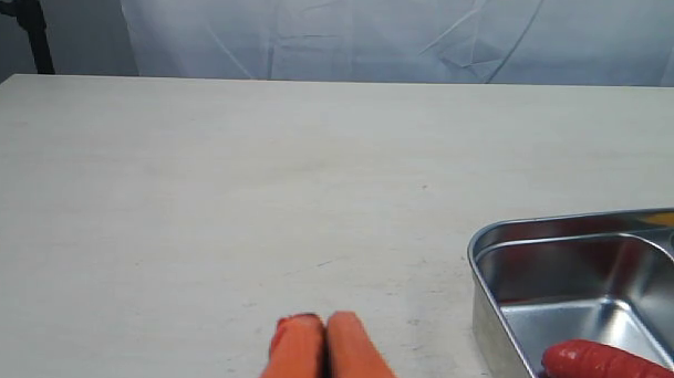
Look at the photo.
wrist frame vert delta from the gripper's centerline to the sausage at (615,376): 10.8 centimetres down
the sausage at (615,376) horizontal offset from tool tip: 15.2 centimetres to the right
approach-axis distance from fingertips to the sausage at (615,376): 13.5 centimetres
